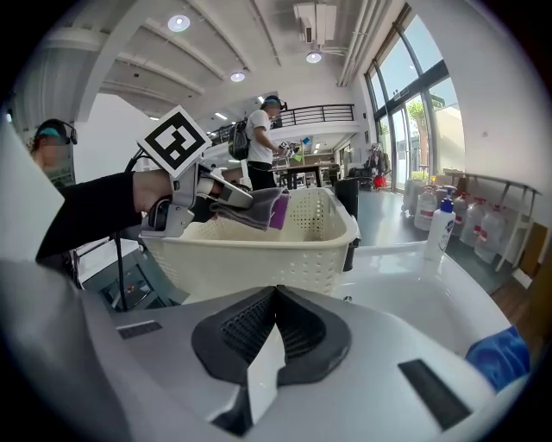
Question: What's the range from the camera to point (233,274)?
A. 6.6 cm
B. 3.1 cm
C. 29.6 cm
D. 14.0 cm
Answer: D. 14.0 cm

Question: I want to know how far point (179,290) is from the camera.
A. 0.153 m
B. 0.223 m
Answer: B. 0.223 m

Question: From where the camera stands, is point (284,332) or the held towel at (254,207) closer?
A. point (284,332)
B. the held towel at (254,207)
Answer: A. point (284,332)

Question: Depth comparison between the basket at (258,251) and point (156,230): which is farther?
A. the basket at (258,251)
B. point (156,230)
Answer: B. point (156,230)

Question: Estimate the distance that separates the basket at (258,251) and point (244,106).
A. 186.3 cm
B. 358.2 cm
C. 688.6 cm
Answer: C. 688.6 cm

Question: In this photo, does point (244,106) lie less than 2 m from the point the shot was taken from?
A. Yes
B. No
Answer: B. No

